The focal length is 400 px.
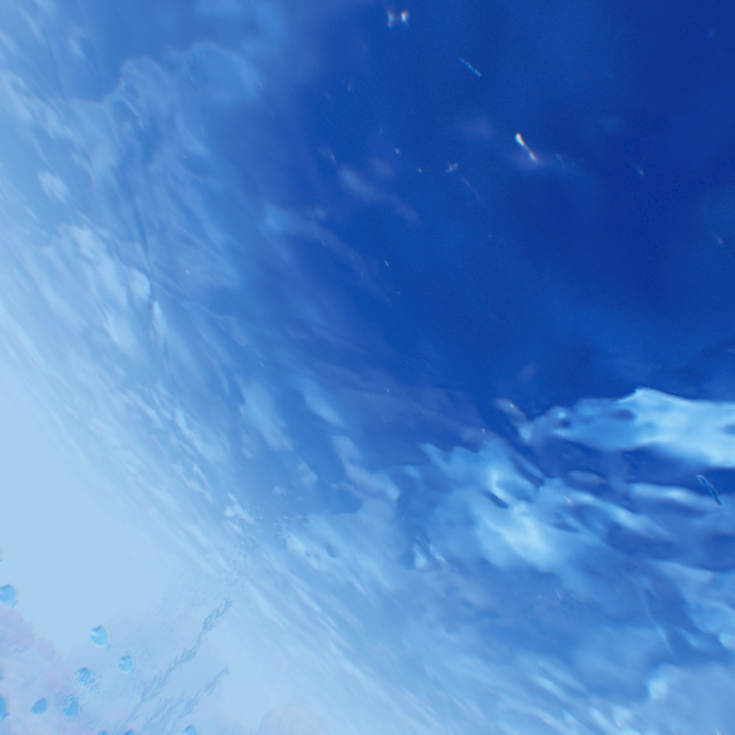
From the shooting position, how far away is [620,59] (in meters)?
5.20

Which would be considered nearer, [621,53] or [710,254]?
[621,53]

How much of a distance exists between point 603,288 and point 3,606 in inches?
1251

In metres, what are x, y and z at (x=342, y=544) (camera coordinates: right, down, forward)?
(-1.11, 7.88, 17.59)

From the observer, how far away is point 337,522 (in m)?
16.7

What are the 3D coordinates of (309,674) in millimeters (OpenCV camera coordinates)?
(-5357, 28533, 36524)

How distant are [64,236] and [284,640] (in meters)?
34.9

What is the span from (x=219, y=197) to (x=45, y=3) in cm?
651

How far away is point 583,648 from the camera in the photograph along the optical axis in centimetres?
1174

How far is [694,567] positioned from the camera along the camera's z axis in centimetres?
824

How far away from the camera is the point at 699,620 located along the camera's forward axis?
884 cm

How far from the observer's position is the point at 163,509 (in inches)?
1358

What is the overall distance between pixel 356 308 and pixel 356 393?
280 cm

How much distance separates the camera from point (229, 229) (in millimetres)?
11097

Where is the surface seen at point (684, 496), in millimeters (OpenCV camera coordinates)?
(6103, 2506, 7602)

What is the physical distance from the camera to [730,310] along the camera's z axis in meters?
5.81

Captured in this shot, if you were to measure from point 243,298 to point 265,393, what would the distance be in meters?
3.77

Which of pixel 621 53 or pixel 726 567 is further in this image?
pixel 726 567

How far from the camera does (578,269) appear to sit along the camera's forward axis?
6679 millimetres

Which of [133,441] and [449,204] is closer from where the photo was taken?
[449,204]

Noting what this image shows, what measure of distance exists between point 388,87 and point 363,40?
791mm

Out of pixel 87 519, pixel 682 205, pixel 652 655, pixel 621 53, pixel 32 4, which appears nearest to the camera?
pixel 621 53

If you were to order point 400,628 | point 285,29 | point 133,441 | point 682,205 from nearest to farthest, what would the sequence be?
point 682,205
point 285,29
point 400,628
point 133,441
